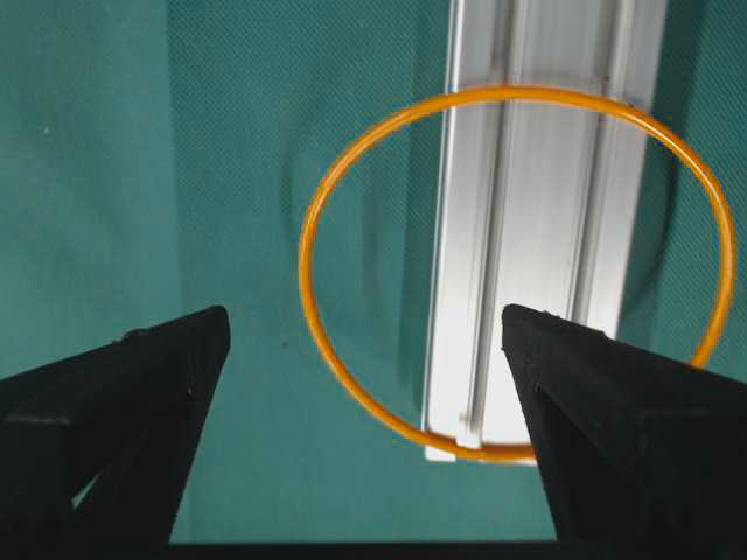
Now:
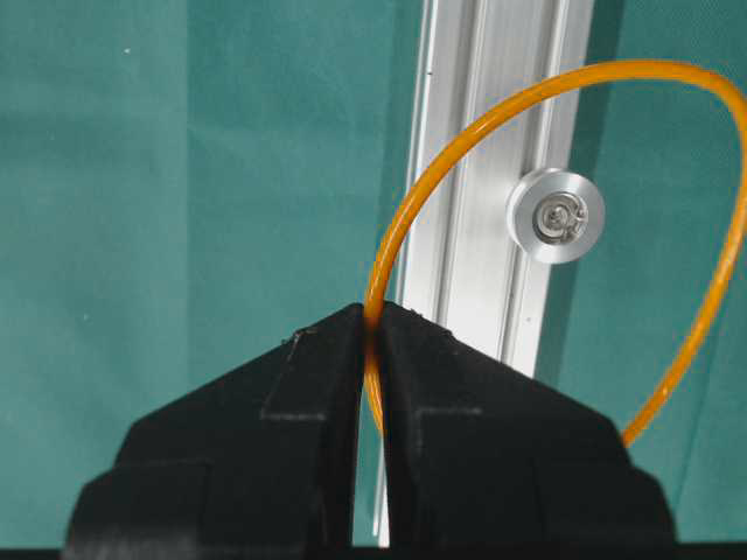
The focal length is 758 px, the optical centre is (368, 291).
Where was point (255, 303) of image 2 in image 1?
[261, 116]
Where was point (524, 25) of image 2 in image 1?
out of view
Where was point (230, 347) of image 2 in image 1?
[231, 178]
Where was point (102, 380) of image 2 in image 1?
[72, 223]
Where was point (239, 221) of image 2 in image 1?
out of view
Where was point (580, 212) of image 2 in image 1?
out of view
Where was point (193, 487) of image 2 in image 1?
on the gripper
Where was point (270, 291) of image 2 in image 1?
[280, 97]
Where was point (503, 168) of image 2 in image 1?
out of view
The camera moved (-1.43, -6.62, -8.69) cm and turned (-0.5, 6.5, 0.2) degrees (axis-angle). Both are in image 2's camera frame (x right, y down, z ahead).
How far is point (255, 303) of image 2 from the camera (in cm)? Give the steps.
In image 1: (261, 116)
Lens distortion: small
Without the rotation = (261, 116) rotated by (0.5, -6.5, -0.2) degrees = (171, 105)
Disparity in y = 105 − 303 = -198 px
Pixels from centre = 105 − 291 = -186 px
Depth = (focal length × move down − pixels from centre × move ahead) ÷ disparity = (758 × (-6.62) − (-186) × (-8.69)) ÷ (-198) = (-5017.96 − 1616.34) ÷ (-198) = -6634.3 ÷ (-198) = 33.5 cm
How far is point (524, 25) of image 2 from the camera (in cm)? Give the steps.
In image 1: out of view, so can't triangulate
Depth by eye ≈ 27.3 cm
